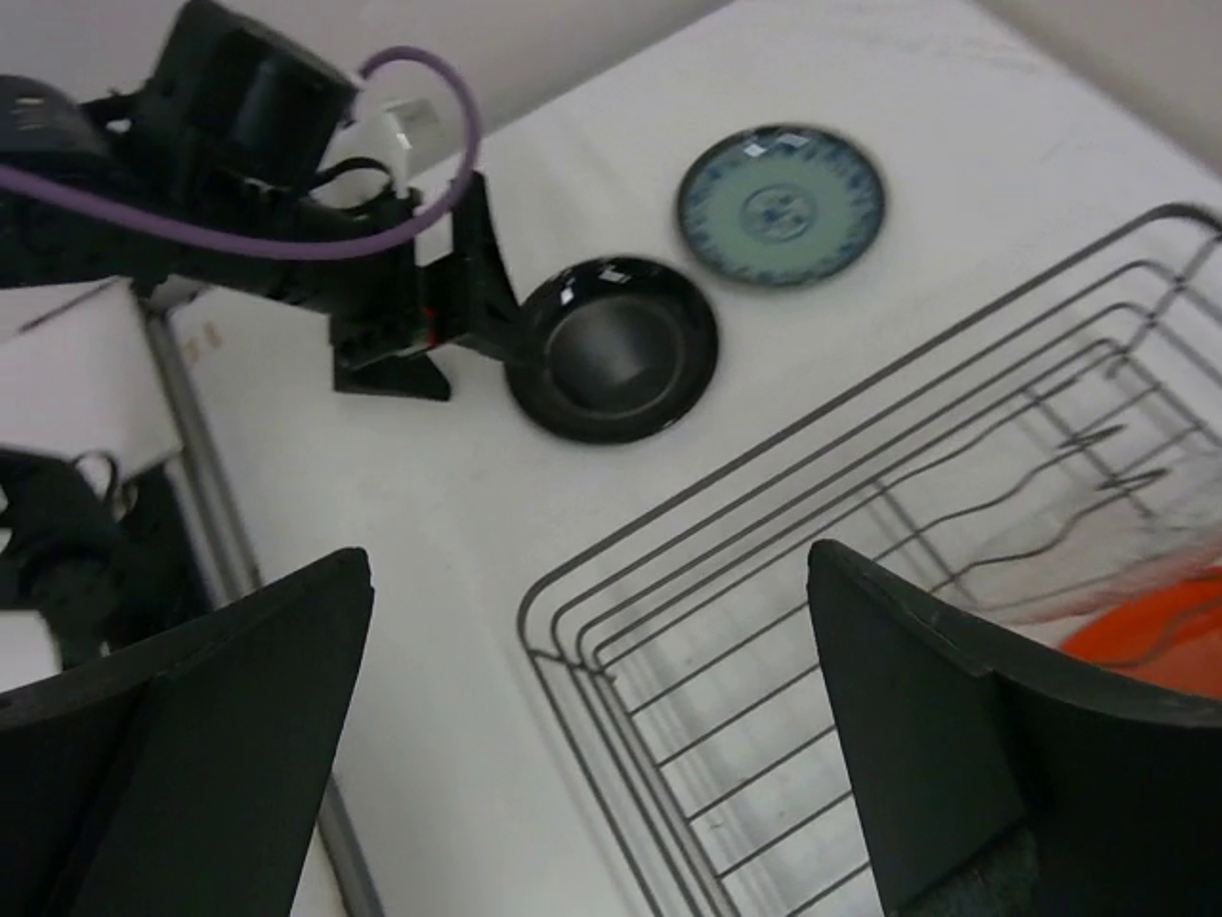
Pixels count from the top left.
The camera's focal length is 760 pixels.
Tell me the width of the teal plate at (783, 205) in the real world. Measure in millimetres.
146 mm

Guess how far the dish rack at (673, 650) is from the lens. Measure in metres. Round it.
0.44 m

